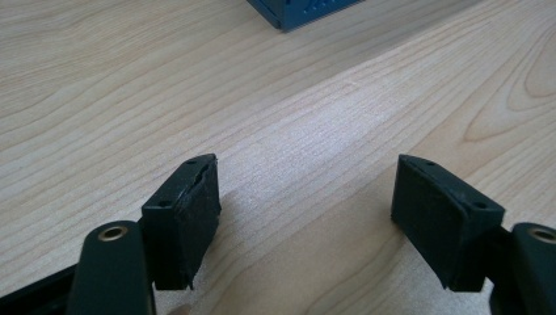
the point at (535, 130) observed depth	12.4 cm
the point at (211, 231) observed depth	9.4 cm
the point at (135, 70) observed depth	14.3 cm
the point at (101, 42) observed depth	15.3 cm
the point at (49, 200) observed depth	10.9 cm
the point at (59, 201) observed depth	10.9 cm
